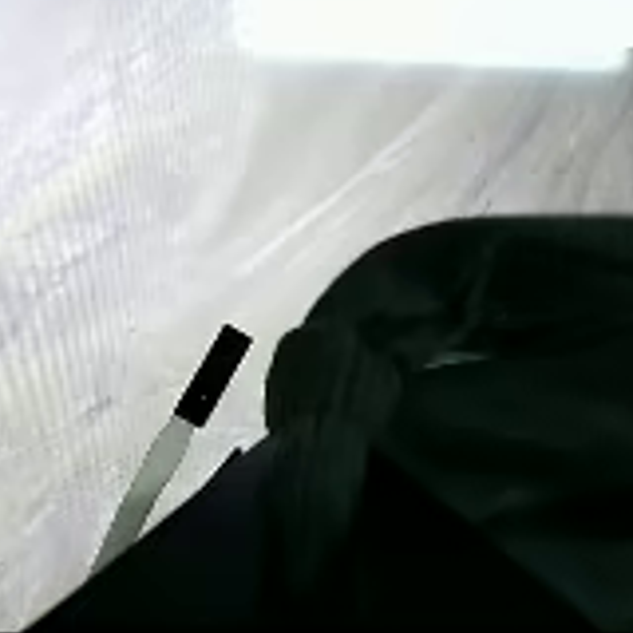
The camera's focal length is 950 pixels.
(1) How far into the scene is point <73, 377>, counting from the camera, in centimeters?
Solution: Maybe 35.3 centimeters.
(2) I'm checking: point <207, 77> further than 53 centimeters from the camera? (Y/N)
Solution: N
(3) What's the camera's distance to point <148, 314>, in centimeters?
Solution: The camera is 35.8 centimeters from point <148, 314>.
(4) How far does point <65, 77> lie from the point of view of this shot, in centimeters?
Solution: I'd estimate 34.6 centimeters.
(5) Tell me how far into the scene point <128, 464> sits, measured from the camera. I need it in centimeters.
Solution: Around 35.9 centimeters.
(6) What's the z-distance of point <108, 484> from the camera, in centimeters?
Solution: Depth: 35.7 centimeters.
(7) What's the z-distance of point <413, 132> from the camera, in centimeters?
Solution: Around 37.8 centimeters.
